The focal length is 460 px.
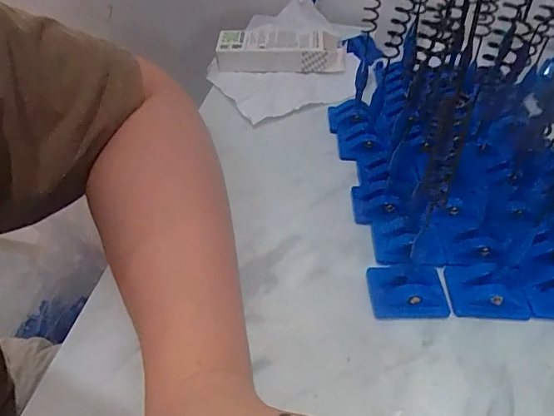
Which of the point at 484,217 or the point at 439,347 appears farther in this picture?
the point at 484,217

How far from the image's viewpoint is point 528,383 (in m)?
0.24

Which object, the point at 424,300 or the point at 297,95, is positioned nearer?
the point at 424,300

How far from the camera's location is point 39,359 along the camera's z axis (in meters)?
0.45

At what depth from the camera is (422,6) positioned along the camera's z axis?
14.33 inches

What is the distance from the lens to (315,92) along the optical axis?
1.431 feet

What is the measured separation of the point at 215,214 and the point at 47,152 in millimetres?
103

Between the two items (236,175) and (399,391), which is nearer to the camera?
(399,391)

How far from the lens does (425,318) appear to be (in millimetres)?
270

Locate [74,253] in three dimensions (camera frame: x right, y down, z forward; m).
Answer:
(-0.351, 0.079, 0.804)

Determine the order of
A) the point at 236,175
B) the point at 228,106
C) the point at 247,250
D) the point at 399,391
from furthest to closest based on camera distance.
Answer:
1. the point at 228,106
2. the point at 236,175
3. the point at 247,250
4. the point at 399,391

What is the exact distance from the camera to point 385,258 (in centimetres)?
29.6

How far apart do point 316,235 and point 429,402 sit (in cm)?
12.5

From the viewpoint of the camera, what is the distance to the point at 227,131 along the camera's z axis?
39.6 centimetres

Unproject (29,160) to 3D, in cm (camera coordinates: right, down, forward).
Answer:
(-13.9, -2.6, 26.1)

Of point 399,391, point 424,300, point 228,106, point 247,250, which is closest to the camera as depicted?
point 399,391

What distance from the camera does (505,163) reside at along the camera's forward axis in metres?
0.35

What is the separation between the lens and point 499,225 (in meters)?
0.30

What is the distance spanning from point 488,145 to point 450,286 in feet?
0.47

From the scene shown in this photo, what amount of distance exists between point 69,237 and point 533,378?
28.97 inches

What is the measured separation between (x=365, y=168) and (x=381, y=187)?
29 mm

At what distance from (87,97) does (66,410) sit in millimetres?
173

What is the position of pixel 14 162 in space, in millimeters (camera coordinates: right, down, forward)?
(-144, -25, 255)
